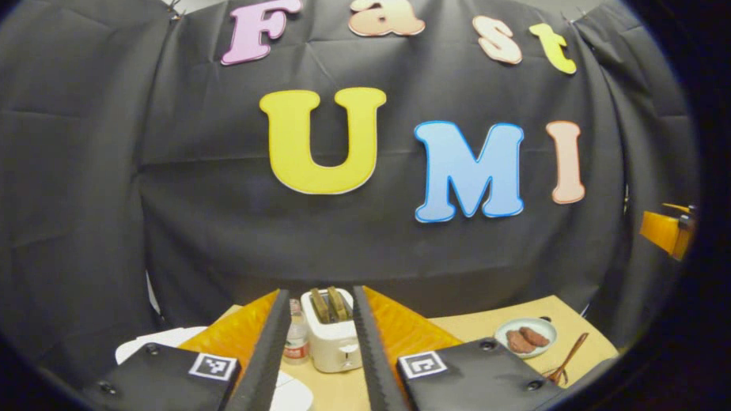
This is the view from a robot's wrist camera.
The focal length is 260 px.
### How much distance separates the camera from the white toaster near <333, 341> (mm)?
471 millimeters

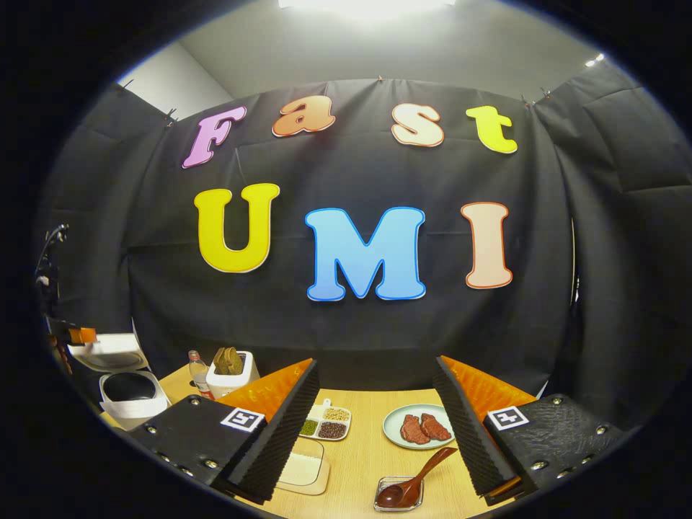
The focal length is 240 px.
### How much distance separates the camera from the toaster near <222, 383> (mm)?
433 millimeters

